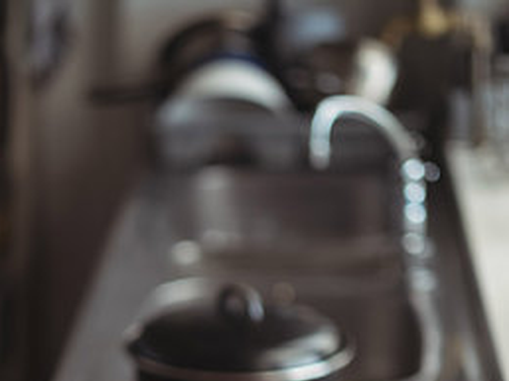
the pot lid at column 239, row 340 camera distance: 1.9m
